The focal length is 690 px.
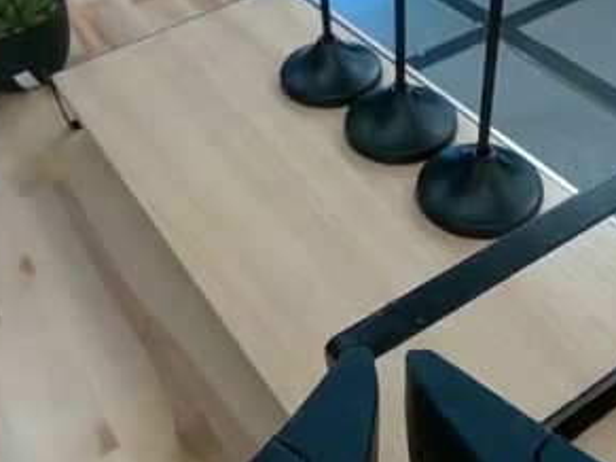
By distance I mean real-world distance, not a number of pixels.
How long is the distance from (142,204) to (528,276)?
8.58 inches

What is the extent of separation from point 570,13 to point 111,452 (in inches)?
84.09

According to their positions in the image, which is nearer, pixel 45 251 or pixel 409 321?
pixel 409 321

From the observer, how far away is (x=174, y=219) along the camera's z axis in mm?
394

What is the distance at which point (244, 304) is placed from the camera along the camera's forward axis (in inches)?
13.61

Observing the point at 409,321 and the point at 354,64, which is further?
the point at 354,64

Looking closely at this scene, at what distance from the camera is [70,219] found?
47.1cm

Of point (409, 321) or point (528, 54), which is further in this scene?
point (528, 54)

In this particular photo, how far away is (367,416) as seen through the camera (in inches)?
3.14

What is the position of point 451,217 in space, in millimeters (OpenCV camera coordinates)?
(75, -7, 360)

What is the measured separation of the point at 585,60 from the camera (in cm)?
194.7

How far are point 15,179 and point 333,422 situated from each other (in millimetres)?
483

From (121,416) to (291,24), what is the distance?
311mm

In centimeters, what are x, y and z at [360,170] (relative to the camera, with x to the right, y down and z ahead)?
(3.1, -3.4, 40.4)

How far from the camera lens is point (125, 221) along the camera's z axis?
463 mm

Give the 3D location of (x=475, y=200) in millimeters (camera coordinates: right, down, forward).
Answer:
(87, -16, 360)

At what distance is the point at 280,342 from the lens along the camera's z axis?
0.328 m

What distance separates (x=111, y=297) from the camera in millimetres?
418

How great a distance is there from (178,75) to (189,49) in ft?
0.102

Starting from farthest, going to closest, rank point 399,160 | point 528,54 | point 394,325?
point 528,54, point 399,160, point 394,325

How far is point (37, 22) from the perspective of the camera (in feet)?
1.788

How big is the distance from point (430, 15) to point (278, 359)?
2.064m

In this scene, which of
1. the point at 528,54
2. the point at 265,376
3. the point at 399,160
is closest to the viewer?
the point at 265,376
